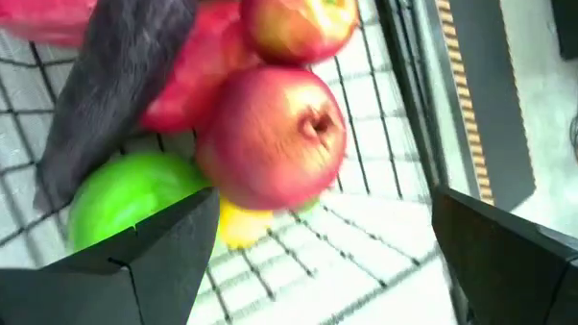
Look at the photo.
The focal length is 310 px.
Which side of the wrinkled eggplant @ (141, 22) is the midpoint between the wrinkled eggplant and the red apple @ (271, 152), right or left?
right

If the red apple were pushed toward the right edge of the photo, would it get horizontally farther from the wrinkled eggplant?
yes

